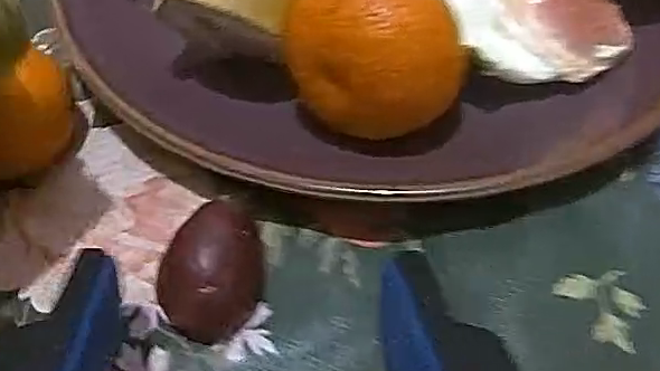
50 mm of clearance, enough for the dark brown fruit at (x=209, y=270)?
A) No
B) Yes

B)

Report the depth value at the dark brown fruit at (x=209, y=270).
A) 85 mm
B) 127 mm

B)

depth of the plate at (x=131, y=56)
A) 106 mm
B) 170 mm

B)

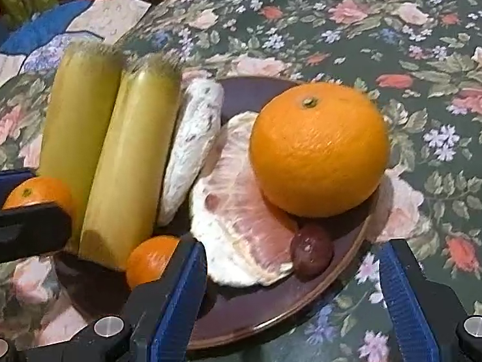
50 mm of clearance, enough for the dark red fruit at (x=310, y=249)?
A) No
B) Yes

B)

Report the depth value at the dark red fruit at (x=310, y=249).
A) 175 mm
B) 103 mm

A)

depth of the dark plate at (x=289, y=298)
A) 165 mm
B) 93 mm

A)

